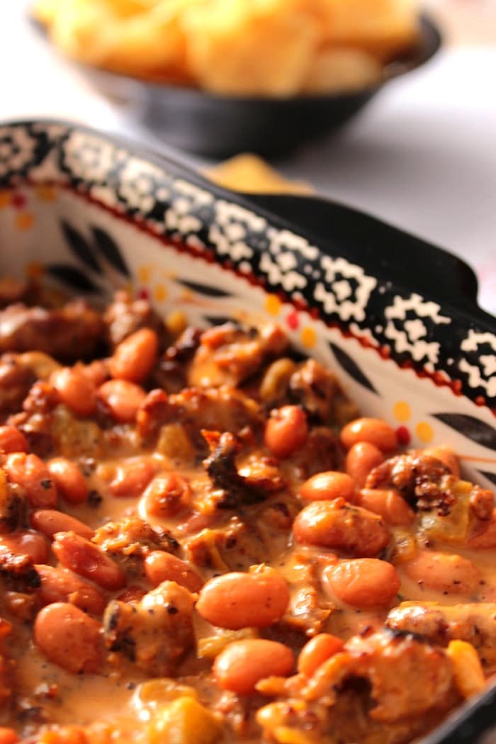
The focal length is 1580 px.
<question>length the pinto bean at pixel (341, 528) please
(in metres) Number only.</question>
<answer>0.014</answer>
